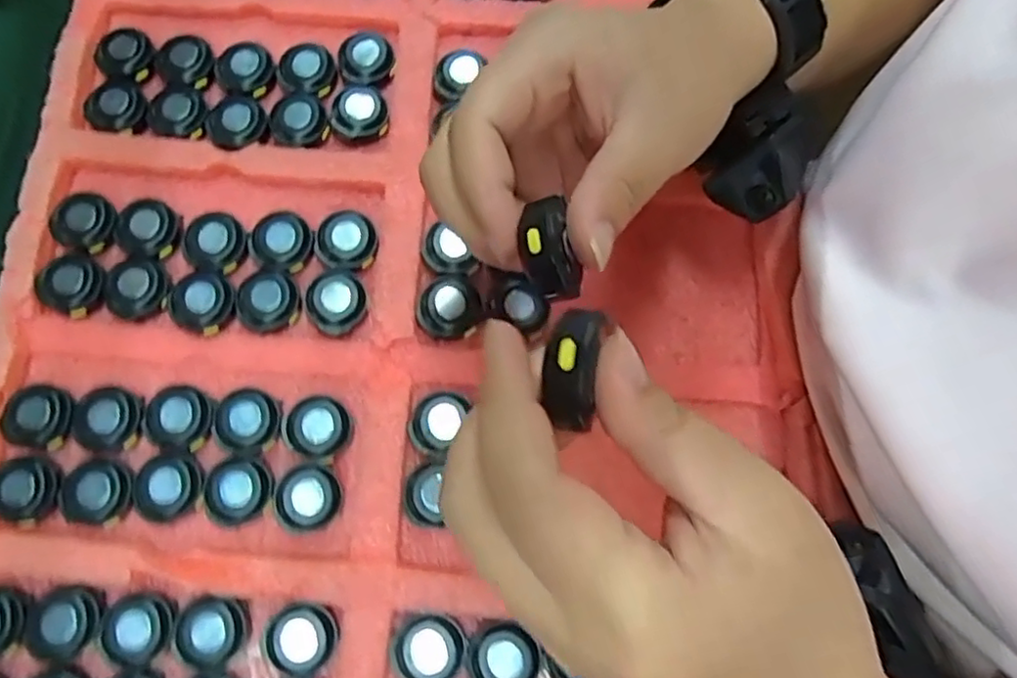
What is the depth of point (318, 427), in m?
0.28
